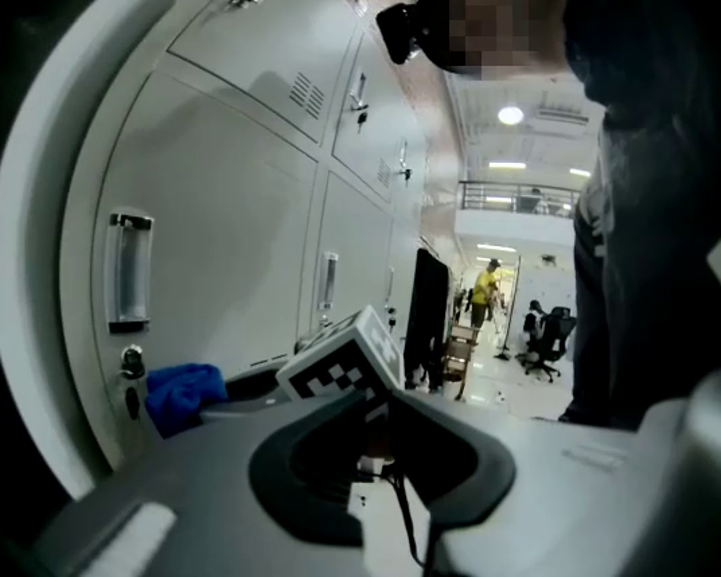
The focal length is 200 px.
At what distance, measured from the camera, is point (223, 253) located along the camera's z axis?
0.687 ft

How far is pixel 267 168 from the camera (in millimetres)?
236

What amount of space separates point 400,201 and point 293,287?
471 millimetres

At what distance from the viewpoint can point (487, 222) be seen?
3580 mm

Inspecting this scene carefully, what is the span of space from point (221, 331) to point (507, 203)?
16.346ft

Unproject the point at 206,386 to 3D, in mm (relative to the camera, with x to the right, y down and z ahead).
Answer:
(-146, 90, 154)

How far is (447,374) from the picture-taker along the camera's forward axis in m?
1.684

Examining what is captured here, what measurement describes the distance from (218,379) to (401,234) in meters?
0.625

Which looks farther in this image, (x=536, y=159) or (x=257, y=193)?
(x=536, y=159)

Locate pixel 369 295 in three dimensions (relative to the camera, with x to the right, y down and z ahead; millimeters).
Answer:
(22, 17, 520)

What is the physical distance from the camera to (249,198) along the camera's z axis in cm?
22.5

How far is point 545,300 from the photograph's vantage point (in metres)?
2.846

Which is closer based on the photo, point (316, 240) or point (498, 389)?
point (316, 240)

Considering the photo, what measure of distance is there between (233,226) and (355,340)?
0.200m

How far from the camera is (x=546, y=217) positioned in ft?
9.943

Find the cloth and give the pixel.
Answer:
[183,393]

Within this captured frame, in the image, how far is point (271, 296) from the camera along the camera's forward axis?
0.273 m

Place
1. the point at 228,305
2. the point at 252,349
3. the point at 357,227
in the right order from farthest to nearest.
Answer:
the point at 357,227 → the point at 252,349 → the point at 228,305
